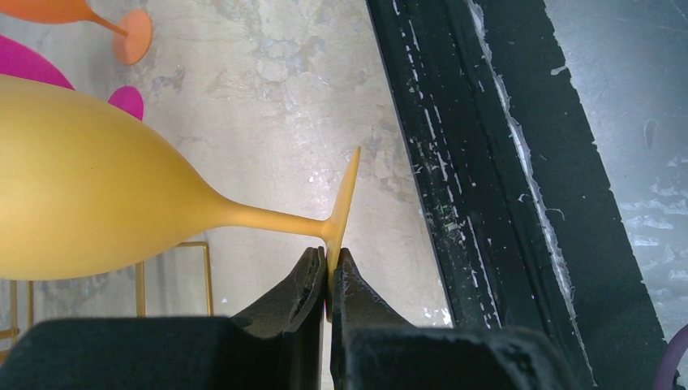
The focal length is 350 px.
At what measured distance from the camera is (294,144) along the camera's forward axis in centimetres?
35.4

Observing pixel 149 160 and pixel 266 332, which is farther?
pixel 149 160

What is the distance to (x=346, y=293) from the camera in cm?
9.3

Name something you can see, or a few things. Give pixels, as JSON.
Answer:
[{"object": "orange glass", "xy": [122, 32]}, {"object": "pink glass", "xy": [32, 65]}]

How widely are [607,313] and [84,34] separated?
27.54 inches

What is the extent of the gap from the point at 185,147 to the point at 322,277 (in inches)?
14.33

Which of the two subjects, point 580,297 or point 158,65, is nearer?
point 580,297

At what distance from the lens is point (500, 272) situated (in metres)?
0.271

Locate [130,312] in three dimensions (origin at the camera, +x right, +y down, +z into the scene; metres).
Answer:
(-0.271, 0.141, 0.427)

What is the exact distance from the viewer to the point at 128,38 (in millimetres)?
461

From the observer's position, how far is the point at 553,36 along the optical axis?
0.868 feet

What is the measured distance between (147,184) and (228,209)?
32mm

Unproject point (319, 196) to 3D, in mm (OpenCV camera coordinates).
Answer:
(-29, -2, 340)

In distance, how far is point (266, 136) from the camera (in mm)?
368

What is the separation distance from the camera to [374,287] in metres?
0.312

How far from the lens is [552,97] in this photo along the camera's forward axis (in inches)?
10.32

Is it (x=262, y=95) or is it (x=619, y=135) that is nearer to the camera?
(x=619, y=135)

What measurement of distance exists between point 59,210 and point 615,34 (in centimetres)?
34.6
